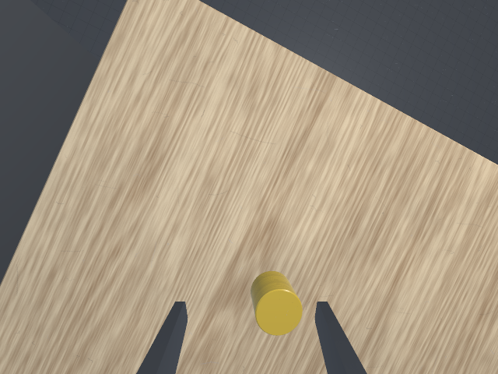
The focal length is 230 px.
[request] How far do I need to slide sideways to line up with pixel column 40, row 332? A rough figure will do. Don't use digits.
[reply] Left by seven inches
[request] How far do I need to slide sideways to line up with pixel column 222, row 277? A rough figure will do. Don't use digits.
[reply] Left by one inch
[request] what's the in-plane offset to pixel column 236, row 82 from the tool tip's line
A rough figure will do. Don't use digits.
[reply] Left by zero inches, up by five inches
